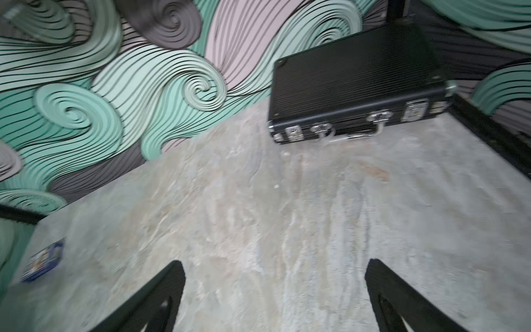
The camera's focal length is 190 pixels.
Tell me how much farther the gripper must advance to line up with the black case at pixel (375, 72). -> 0.301 metres
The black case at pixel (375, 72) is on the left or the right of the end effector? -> Right
